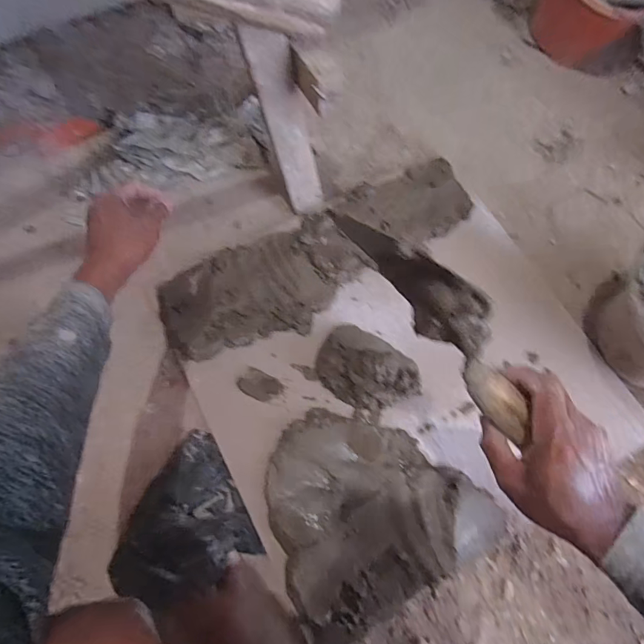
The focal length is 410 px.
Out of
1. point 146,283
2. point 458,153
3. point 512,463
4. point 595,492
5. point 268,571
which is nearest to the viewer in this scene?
point 595,492

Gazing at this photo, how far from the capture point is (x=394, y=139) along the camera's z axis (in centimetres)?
81.7

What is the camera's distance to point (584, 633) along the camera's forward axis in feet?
1.832

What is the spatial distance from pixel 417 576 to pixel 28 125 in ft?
3.410

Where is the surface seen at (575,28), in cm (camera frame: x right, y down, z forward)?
(51.6, -59.7, 83.8)

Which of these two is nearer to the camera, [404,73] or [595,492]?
[595,492]

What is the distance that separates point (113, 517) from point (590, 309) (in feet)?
2.664

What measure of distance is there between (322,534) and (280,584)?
0.082 metres

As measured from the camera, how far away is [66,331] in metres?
0.350

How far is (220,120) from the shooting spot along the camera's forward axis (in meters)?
0.777

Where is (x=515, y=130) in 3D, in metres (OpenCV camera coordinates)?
(0.391, -0.387, 0.834)

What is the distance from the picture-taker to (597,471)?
304 mm

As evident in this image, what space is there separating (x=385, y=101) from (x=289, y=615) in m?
0.921

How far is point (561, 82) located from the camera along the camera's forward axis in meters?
0.883

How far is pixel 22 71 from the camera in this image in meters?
0.861

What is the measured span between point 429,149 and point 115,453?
2.562ft

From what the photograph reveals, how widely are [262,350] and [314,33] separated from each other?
0.427m

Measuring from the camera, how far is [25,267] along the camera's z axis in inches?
29.94

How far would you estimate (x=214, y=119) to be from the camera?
0.774 metres

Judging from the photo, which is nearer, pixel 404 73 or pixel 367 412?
pixel 367 412

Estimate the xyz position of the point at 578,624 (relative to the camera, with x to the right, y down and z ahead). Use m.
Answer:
(0.350, 0.412, 0.563)

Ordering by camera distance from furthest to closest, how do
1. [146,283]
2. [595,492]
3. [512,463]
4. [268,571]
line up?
[146,283] → [268,571] → [512,463] → [595,492]

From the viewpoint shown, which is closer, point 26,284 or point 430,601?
point 430,601
